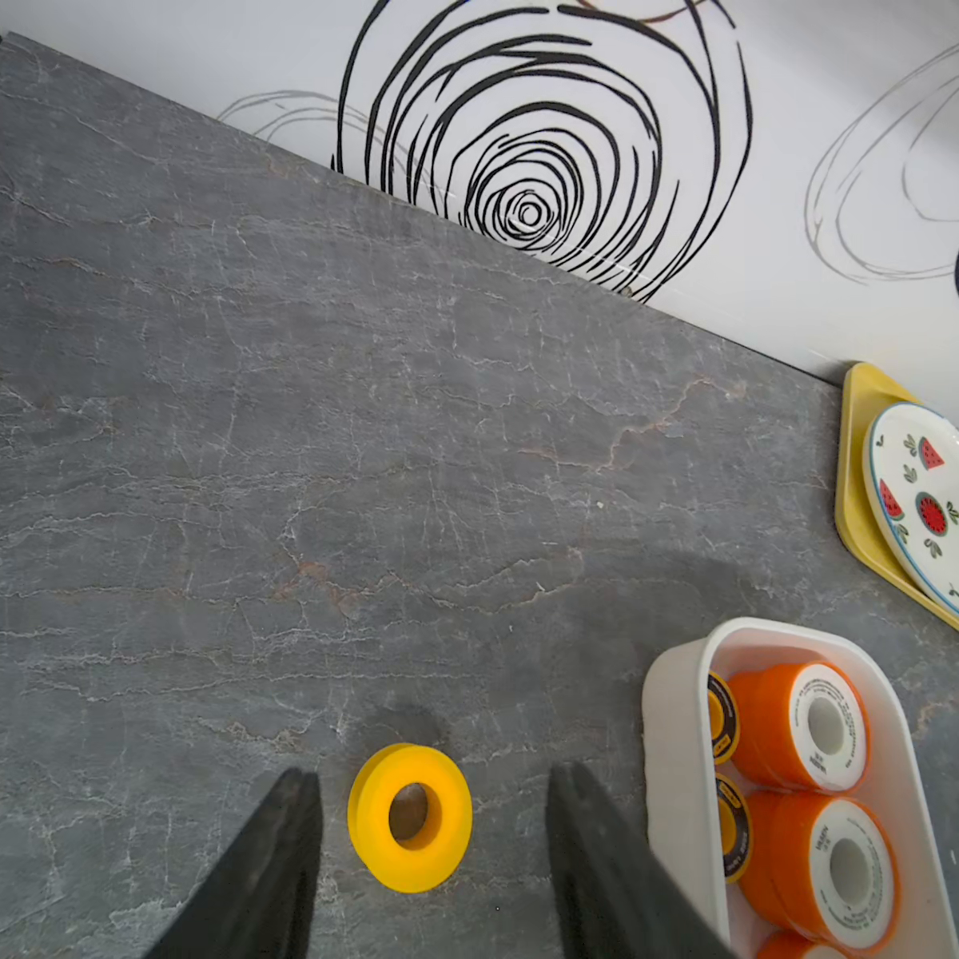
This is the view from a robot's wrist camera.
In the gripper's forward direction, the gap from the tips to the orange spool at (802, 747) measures 15.6cm.
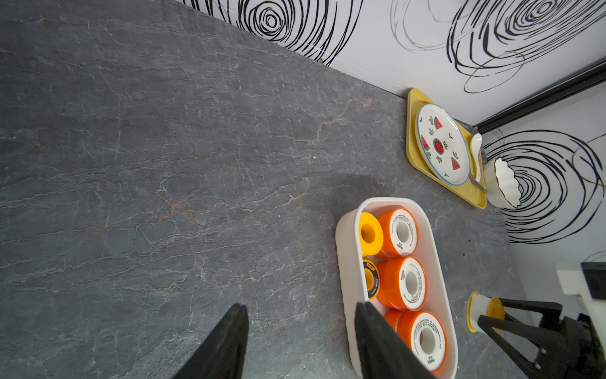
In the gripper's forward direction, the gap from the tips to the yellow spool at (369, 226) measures 20.0cm.
